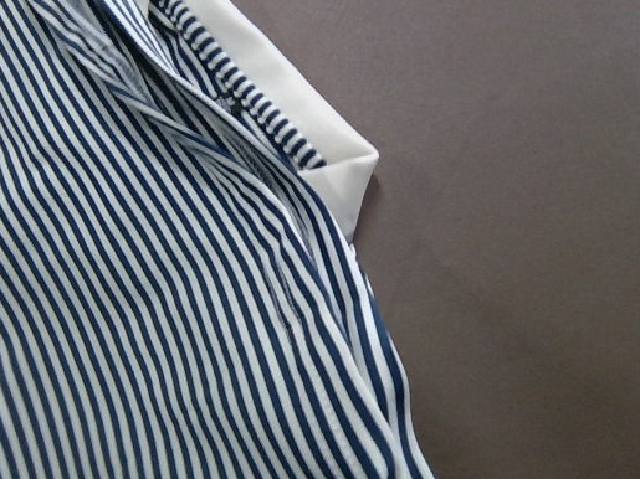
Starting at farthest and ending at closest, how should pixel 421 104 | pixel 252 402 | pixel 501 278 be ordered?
pixel 421 104 > pixel 501 278 > pixel 252 402

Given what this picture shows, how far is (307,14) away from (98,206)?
0.459 feet

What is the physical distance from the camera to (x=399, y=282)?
0.249 metres

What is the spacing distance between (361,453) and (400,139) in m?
0.139

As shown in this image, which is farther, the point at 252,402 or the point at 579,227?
the point at 579,227

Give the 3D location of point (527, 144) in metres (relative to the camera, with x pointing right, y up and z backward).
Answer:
(0.094, 0.043, -0.259)

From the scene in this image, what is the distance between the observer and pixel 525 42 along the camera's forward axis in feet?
0.896

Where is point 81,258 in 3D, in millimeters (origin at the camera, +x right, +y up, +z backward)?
(-104, -8, -251)

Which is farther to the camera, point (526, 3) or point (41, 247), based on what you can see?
point (526, 3)

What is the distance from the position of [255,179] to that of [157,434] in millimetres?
113

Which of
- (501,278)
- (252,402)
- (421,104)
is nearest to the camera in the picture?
(252,402)

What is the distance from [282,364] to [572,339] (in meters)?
0.119

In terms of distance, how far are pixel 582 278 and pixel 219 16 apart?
0.677ft

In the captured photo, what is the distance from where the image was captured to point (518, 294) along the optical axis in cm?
24.2

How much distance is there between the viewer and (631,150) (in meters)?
0.254

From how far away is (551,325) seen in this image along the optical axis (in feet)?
0.779

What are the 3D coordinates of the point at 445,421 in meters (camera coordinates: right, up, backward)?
(0.050, -0.073, -0.232)

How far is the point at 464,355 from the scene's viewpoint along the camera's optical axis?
23.8 cm

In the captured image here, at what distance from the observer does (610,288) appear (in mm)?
239

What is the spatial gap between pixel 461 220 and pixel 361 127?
0.064 m

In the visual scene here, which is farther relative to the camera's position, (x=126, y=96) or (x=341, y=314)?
(x=126, y=96)

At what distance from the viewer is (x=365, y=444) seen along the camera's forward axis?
205 mm

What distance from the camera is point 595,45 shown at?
0.269 meters
